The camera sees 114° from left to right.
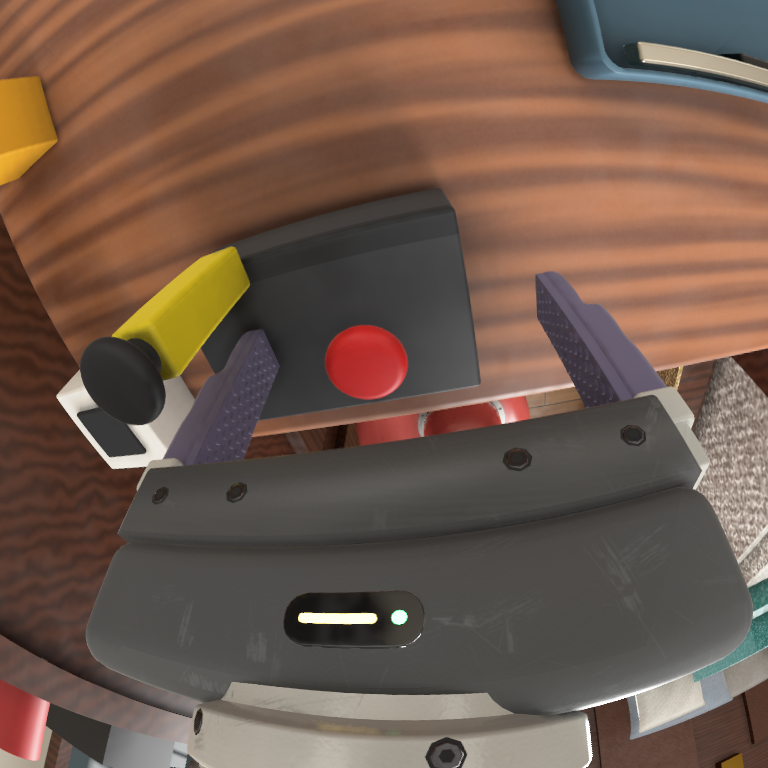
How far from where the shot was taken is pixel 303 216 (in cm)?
17.3

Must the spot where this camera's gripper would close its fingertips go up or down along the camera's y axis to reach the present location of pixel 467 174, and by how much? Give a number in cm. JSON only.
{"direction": "up", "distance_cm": 7.1}

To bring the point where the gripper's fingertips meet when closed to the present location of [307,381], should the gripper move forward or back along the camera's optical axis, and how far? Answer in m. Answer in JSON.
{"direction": "forward", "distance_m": 0.020}

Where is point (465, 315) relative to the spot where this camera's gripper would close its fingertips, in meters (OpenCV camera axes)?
(0.026, -0.002, -0.003)

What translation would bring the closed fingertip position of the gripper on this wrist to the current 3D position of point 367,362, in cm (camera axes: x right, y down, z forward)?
(-1.1, 1.8, -2.5)

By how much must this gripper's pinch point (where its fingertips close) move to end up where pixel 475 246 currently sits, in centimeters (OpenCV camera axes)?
(3.9, -4.3, 2.8)

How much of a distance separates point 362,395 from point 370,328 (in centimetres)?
2.5

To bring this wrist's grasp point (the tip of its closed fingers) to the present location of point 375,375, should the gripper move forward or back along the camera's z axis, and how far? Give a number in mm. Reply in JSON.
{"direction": "back", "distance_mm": 22}

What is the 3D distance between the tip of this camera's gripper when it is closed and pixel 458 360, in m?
0.03

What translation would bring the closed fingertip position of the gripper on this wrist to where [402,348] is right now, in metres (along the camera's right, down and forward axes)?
(0.000, 0.013, -0.024)

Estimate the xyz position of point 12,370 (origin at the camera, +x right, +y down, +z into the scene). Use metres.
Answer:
(-0.320, -0.012, 0.224)

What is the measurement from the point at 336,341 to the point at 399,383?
0.03m

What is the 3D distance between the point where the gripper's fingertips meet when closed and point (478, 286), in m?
0.07

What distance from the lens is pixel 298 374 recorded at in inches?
6.65

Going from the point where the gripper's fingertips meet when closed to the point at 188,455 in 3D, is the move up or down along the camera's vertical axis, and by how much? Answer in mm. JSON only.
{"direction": "down", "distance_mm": 46}

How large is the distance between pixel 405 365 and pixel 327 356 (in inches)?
1.02

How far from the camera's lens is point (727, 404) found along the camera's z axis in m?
0.54

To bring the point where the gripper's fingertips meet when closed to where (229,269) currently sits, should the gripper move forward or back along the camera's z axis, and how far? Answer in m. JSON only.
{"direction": "back", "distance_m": 0.024}

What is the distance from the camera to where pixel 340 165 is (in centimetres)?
15.7

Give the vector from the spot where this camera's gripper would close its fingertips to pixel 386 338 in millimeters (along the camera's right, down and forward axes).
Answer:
(-5, 11, -28)
